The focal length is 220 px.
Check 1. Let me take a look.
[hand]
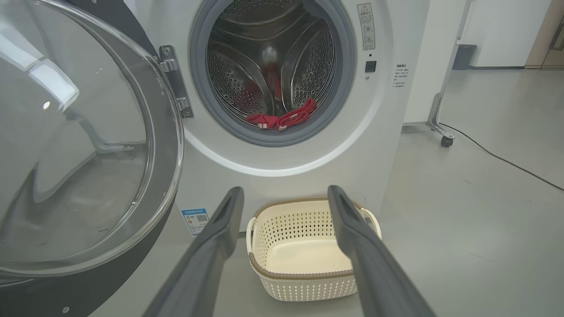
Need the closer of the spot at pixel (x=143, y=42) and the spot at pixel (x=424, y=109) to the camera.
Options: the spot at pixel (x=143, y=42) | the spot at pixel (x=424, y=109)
the spot at pixel (x=143, y=42)
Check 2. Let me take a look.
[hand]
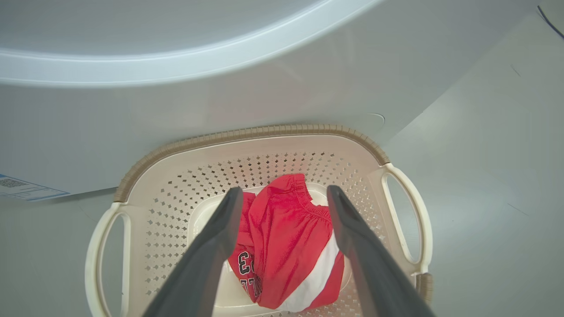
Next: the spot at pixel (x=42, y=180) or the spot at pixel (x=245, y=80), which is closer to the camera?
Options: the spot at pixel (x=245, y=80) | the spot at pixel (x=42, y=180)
the spot at pixel (x=245, y=80)
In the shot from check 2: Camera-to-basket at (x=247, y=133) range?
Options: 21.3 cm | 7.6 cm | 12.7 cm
21.3 cm
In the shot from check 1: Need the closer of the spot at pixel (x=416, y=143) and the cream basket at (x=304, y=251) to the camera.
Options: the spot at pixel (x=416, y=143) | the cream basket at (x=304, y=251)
the cream basket at (x=304, y=251)
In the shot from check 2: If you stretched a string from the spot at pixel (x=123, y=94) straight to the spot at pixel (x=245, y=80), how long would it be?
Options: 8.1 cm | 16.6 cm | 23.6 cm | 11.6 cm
8.1 cm
